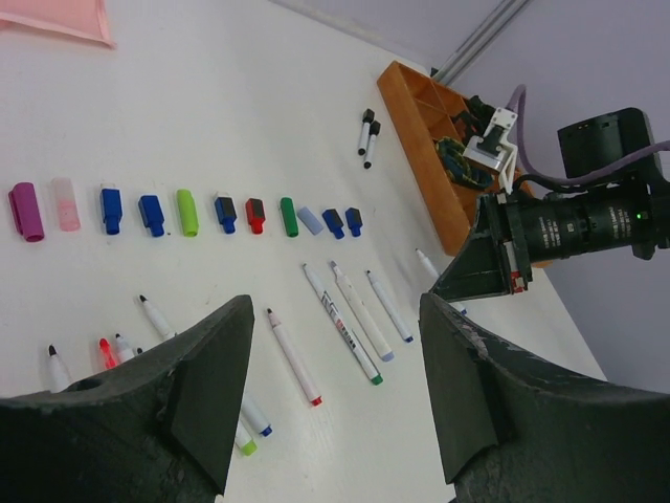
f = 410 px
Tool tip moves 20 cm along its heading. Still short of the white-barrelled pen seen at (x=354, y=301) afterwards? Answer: Nope
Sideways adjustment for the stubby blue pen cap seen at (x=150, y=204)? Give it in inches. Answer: Approximately 5.8 in to the left.
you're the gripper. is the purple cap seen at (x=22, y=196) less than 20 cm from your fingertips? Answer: Nope
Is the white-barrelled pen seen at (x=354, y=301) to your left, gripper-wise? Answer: Nope
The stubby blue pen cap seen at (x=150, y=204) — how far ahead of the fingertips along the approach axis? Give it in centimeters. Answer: 15.3 cm ahead.
